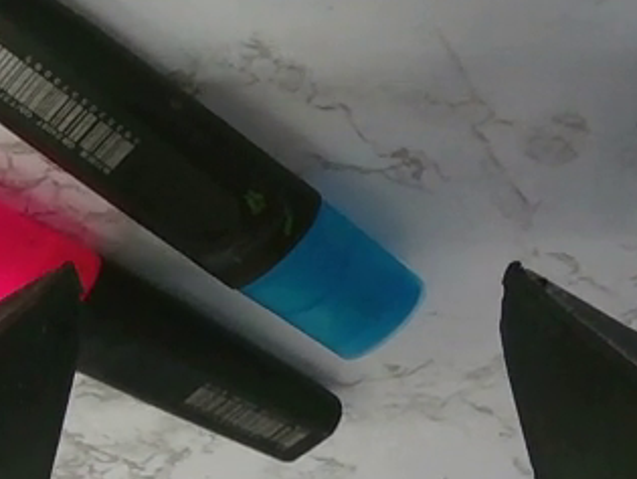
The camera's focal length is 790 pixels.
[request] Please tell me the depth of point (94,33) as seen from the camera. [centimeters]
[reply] Somewhere near 13.0 cm.
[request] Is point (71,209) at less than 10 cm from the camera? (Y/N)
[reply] N
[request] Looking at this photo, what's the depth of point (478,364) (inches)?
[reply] It's 8.0 in away.
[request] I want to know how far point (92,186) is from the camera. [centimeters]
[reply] About 14.4 cm from the camera.
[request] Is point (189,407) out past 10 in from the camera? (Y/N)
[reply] N
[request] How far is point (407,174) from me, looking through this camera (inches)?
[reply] Its depth is about 6.4 in.
